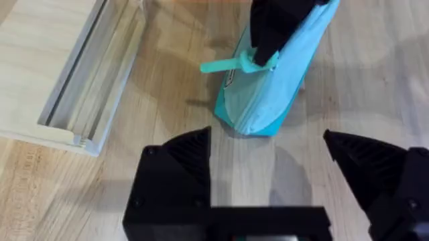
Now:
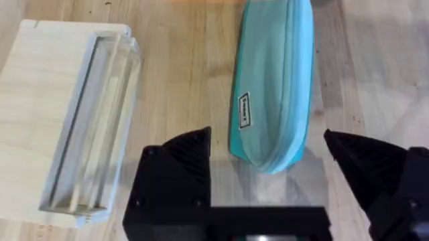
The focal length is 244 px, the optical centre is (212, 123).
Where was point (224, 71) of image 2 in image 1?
[221, 45]
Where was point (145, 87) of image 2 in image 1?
[146, 47]
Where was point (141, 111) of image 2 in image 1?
[139, 67]
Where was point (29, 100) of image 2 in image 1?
[38, 30]
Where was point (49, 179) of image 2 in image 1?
[50, 100]
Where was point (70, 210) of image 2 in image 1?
[68, 128]
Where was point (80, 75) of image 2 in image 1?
[90, 16]
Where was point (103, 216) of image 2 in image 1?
[95, 149]
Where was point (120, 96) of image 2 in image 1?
[123, 48]
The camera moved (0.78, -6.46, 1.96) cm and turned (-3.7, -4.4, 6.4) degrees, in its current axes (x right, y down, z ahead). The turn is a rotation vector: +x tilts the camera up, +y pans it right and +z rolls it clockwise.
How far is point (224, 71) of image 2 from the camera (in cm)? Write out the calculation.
In image 1: (221, 45)
Lens distortion: small
Without the rotation = (221, 45) rotated by (3.7, 4.4, -6.4) degrees = (230, 25)
Shift in y = 25 − 71 = -46 px
Pixels from centre = 25 − 123 = -98 px
Depth = (focal length × move down − pixels from centre × move ahead) ÷ shift = (244 × (-6.46) − (-98) × 1.96) ÷ (-46) = (-1576.24 − (-192.08)) ÷ (-46) = -1384.16 ÷ (-46) = 30.1 cm
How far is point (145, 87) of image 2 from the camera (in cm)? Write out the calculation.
In image 1: (146, 47)
Lens distortion: small
Without the rotation = (146, 47) rotated by (3.7, 4.4, -6.4) degrees = (156, 38)
Shift in y = 38 − 87 = -49 px
Pixels from centre = 38 − 123 = -85 px
Depth = (focal length × move down − pixels from centre × move ahead) ÷ shift = (244 × (-6.46) − (-85) × 1.96) ÷ (-49) = (-1576.24 − (-166.6)) ÷ (-49) = -1409.64 ÷ (-49) = 28.8 cm
